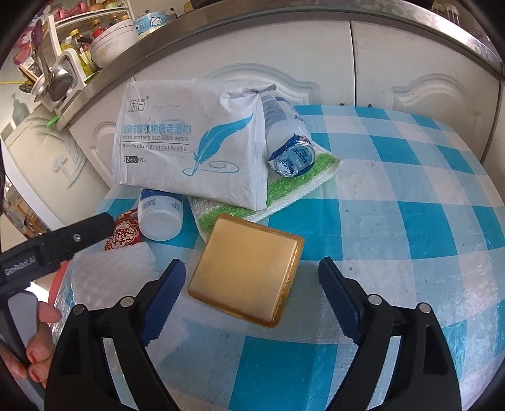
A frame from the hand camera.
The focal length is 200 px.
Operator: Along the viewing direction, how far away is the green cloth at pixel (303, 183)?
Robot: Around 14.3 cm
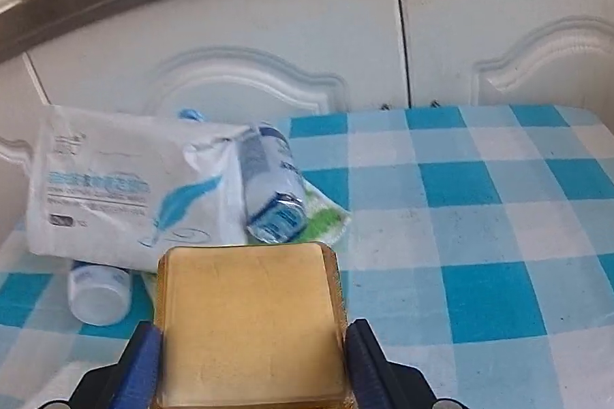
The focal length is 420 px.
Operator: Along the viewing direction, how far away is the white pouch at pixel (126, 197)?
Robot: Around 23.1 cm
